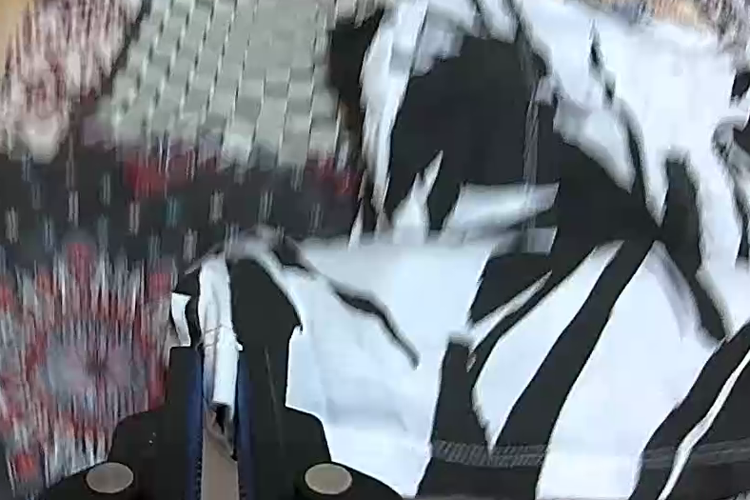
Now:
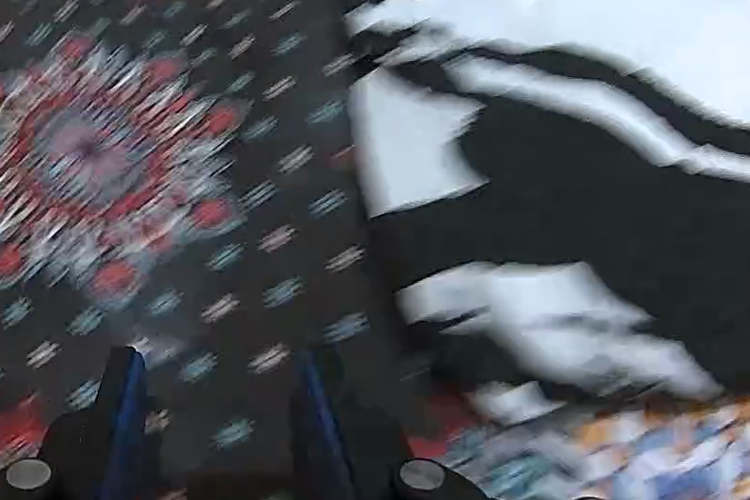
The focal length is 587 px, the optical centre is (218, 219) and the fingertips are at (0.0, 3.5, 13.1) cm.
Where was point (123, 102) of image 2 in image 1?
[124, 317]
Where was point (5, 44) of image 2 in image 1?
[15, 240]
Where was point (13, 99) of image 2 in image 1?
[23, 303]
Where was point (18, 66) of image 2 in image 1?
[26, 267]
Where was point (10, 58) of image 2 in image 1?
[18, 256]
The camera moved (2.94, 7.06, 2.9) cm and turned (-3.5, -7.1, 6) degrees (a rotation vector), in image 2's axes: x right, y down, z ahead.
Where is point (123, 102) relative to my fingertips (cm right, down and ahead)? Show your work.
In image 1: (124, 317)
Lens distortion: small
Without the rotation = (124, 317) rotated by (3.5, 7.1, -6) degrees = (207, 285)
Disparity in y = 285 - 102 = 183 px
Pixels from centre = 285 - 219 = 66 px
Depth = (focal length * move down - pixels from centre * move ahead) / disparity = (587 * 7.06 - 66 * 2.9) / 183 = (4144.22 - 191.4) / 183 = 3952.82 / 183 = 21.6 cm
Right of the camera = (x - centre x) * depth / focal length = (123 - 218) * 21.6 / 587 = -3.5 cm
Down from the camera = (y - centre y) * depth / focal length = (102 - 219) * 21.6 / 587 = -4.3 cm
From the fingertips = (right, down, depth) - fingertips = (-3.5, -4.3, 21.6) - (0.0, 3.5, 13.1) = (-3.5, -7.8, 8.5) cm
Between the fingers? no
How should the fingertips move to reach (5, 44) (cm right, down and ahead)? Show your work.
In image 1: (15, 240)
Lens distortion: too large to triangulate
Depth by eye: about 21.7 cm
Right of the camera: about -8.6 cm
Down from the camera: about -7.0 cm
From the fingertips = (right, down, depth) - fingertips = (-8.6, -7.0, 21.7) - (0.0, 3.5, 13.1) = (-8.6, -10.5, 8.6) cm
Between the fingers? no
